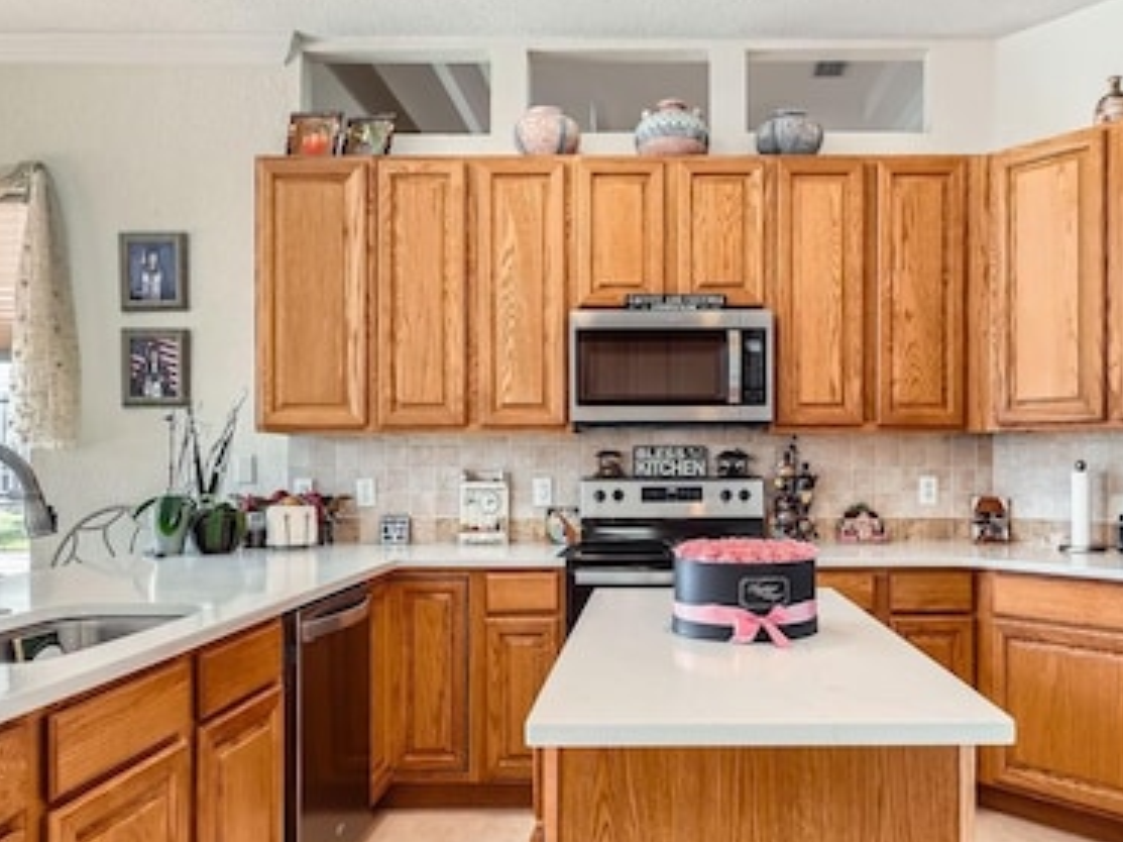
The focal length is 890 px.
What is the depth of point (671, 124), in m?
3.41
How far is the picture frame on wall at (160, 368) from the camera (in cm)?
356.6
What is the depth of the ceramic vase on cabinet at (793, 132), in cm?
339.3
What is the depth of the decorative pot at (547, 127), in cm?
341.4
